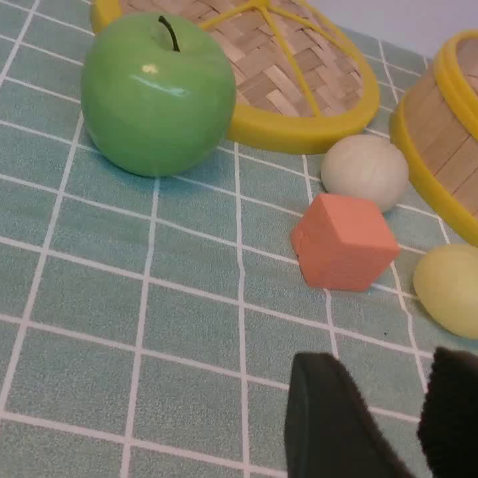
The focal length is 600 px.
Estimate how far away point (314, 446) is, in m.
0.082
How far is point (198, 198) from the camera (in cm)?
33.3
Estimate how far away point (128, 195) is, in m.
0.315
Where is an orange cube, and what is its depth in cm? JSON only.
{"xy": [343, 239], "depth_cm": 29.5}
